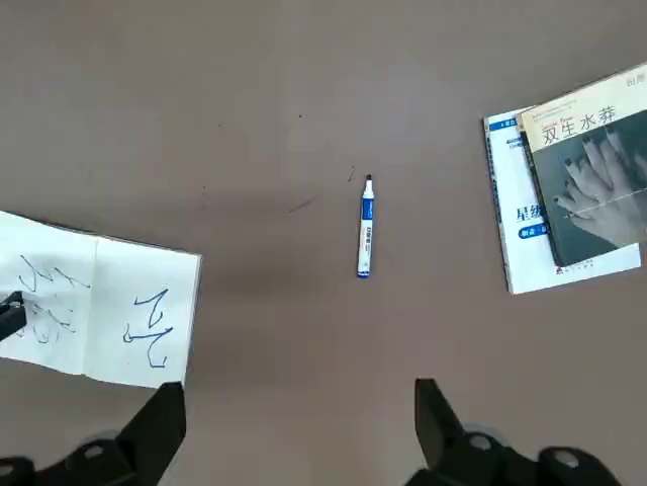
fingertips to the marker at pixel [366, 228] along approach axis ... 36.3 centimeters.
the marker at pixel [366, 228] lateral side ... Right.
